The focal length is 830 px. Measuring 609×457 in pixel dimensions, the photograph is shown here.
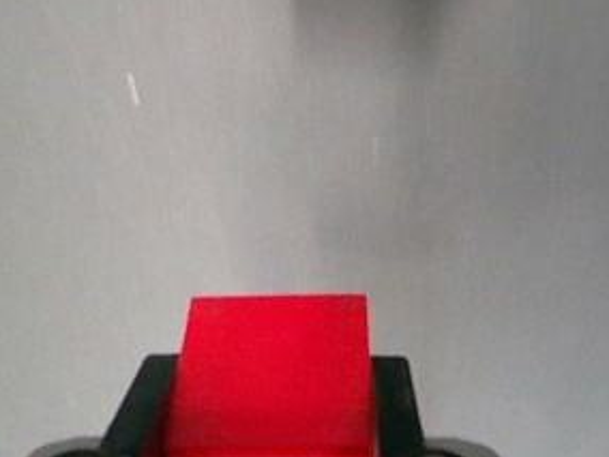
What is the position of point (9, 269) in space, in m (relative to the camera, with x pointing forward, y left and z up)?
(0.276, 0.097, -0.013)

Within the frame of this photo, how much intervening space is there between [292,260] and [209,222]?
0.100 ft

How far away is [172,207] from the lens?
0.256 m

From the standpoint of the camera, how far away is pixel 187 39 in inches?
8.54

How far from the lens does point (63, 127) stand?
0.237 m

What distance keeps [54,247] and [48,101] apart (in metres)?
0.057

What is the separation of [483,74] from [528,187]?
4.3 cm

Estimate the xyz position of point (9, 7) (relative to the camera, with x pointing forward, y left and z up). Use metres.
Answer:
(0.212, 0.077, 0.058)

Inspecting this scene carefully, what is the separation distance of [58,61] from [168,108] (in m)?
0.032

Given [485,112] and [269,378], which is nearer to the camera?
[269,378]

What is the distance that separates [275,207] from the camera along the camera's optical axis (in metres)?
0.255

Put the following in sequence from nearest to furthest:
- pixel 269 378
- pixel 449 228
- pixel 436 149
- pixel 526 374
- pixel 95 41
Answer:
pixel 269 378 < pixel 95 41 < pixel 436 149 < pixel 449 228 < pixel 526 374

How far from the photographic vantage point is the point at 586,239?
26.1cm

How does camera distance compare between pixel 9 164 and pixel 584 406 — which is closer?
pixel 9 164

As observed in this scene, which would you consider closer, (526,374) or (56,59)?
(56,59)

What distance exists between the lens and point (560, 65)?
0.219 m

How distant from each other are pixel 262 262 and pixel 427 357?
0.073 metres

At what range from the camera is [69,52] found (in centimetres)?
22.0

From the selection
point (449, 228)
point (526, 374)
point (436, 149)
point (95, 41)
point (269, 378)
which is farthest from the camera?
point (526, 374)

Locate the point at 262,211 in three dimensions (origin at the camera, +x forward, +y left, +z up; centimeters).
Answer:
(25.7, 1.3, 0.6)

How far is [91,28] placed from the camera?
0.215 metres

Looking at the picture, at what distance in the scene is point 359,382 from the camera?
15.3cm

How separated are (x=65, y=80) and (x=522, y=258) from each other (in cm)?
15.0
